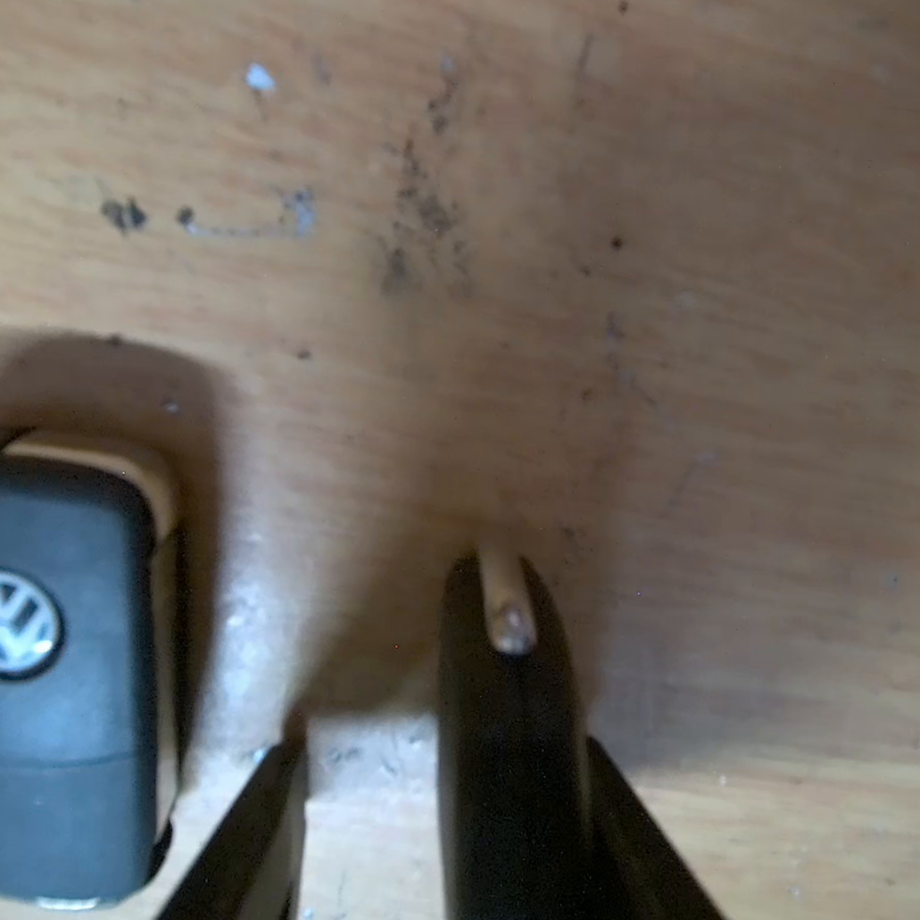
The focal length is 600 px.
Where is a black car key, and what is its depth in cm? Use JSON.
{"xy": [29, 539], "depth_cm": 6.7}
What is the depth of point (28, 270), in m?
0.074
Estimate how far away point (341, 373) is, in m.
0.078
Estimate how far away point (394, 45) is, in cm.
6.9
